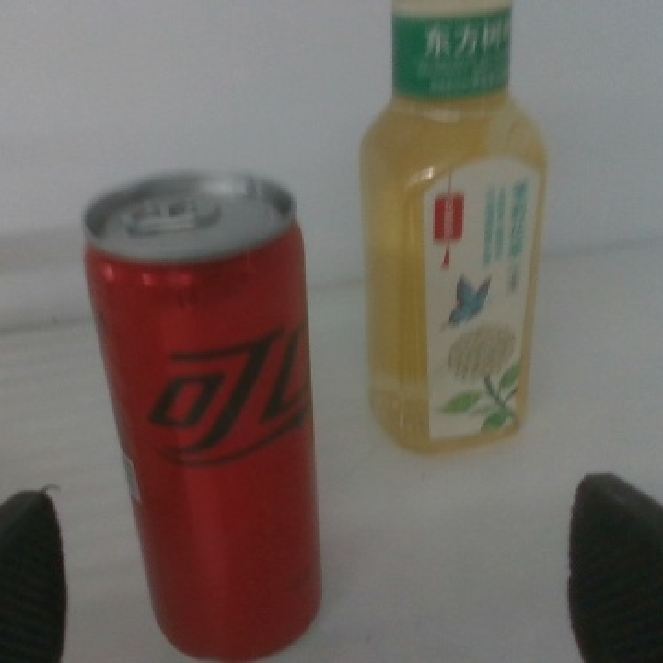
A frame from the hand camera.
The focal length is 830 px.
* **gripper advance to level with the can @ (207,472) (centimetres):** 9.4
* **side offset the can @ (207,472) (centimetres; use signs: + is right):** -2.5
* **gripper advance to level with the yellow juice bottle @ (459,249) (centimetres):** 19.4
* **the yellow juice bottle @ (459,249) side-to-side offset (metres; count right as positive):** 0.059
